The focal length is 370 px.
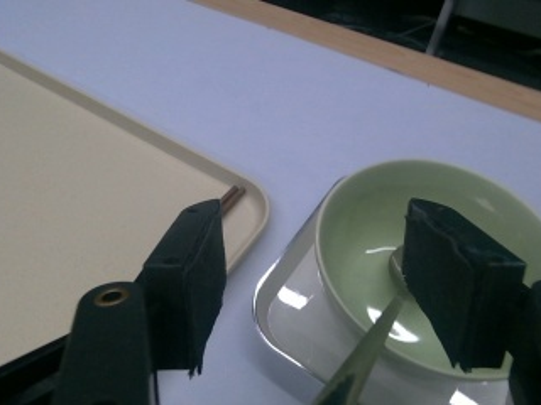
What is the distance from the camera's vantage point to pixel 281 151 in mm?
310

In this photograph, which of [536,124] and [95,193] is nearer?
[95,193]

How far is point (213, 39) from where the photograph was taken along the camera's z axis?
16.55 inches

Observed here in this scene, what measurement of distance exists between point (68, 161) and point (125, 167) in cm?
4.7

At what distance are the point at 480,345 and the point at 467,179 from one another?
161 mm

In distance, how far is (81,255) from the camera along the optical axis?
240mm

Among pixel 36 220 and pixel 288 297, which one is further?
pixel 36 220

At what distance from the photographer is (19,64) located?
0.356 m

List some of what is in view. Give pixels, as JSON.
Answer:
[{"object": "spoon", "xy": [364, 346]}]

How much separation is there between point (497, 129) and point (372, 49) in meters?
0.194

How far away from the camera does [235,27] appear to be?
0.438 meters

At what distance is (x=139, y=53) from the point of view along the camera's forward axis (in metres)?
0.397

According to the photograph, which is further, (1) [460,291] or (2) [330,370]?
(2) [330,370]

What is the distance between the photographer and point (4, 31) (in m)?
0.419

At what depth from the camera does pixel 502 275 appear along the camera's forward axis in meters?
0.066

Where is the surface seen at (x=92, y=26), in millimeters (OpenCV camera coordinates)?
(-207, -206, 432)

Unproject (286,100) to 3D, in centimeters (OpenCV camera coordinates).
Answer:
(1.6, -9.9, 35.4)

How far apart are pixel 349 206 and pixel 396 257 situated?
0.047 m
